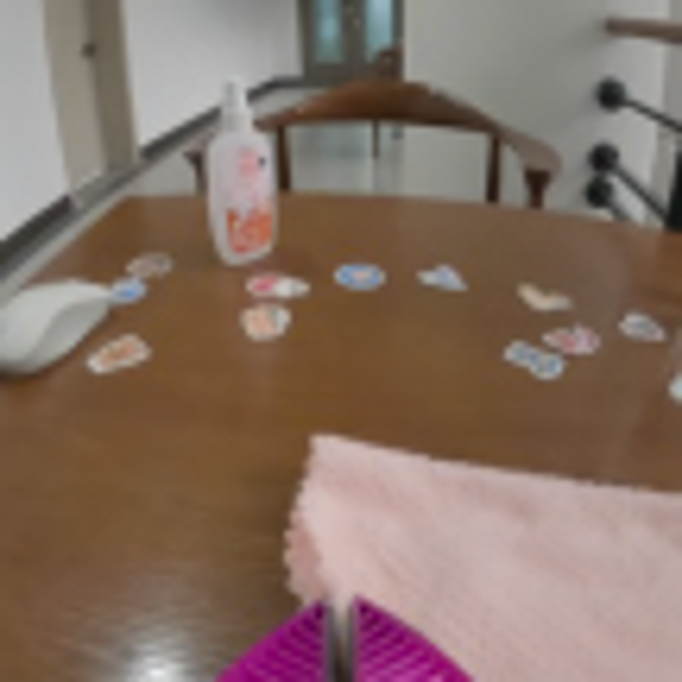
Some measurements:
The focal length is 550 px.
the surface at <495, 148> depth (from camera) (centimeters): 101.9
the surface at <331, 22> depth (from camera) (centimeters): 635.9
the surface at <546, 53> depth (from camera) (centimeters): 119.2
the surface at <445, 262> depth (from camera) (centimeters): 44.1
